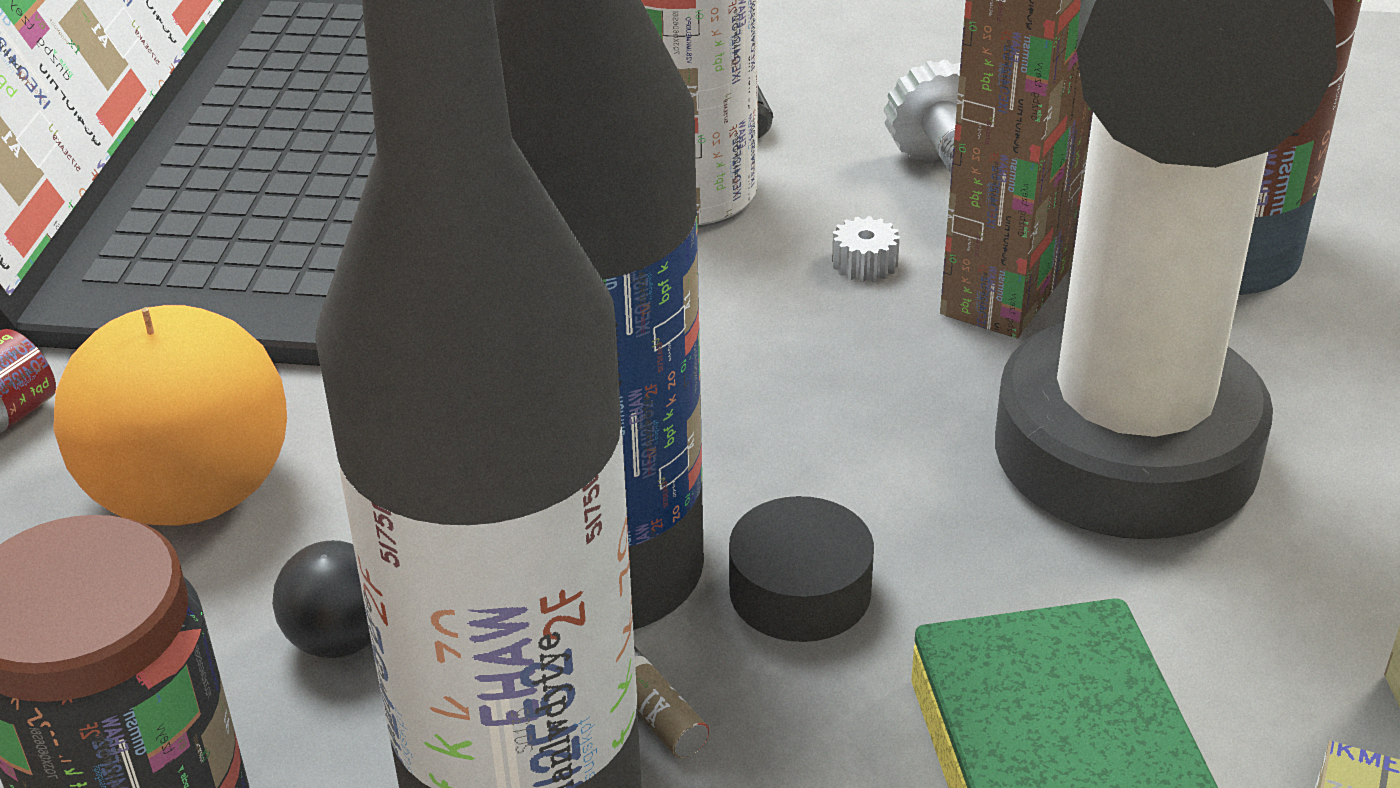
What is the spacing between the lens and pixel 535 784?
52.2 cm

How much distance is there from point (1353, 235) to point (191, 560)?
520mm

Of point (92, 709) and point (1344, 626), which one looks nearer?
point (92, 709)

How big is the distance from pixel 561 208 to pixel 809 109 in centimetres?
41.1

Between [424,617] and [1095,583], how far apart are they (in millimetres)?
271

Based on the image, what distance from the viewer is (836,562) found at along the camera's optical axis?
626 mm

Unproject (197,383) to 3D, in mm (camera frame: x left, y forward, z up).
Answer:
(176, 636, 4)

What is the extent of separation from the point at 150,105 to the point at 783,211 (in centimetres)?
31.5

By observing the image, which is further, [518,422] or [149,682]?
[149,682]

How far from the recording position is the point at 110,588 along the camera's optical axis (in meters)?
0.50

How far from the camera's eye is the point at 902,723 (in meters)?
0.60

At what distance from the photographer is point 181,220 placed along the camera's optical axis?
81.8cm

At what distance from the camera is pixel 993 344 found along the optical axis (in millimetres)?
758

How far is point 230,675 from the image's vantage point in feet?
2.03

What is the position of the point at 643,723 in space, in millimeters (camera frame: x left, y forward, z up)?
(19, 600, -109)

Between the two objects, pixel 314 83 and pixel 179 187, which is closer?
pixel 179 187

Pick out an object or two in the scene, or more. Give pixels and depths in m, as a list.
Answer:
- gear [865,249]: 0.787 m
- cap [800,568]: 0.624 m

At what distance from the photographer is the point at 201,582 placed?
655 mm
